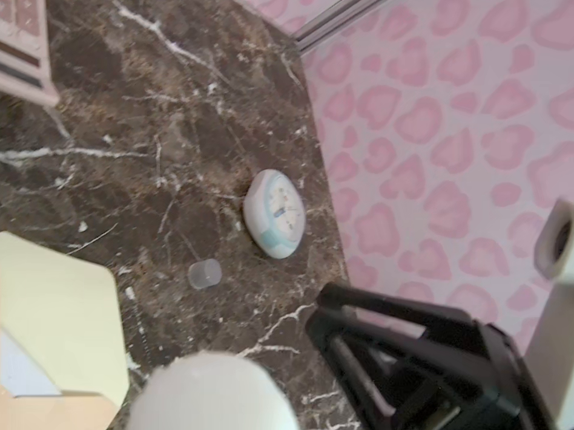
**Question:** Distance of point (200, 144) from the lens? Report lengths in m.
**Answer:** 0.480 m

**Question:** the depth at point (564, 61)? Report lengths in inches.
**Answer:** 26.7 in

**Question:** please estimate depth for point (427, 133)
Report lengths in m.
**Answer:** 0.758 m

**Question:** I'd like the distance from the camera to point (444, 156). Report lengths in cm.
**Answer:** 74.4 cm

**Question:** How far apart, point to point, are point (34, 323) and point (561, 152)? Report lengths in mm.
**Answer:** 709 mm

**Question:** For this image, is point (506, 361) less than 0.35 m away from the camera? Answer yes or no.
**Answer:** Yes

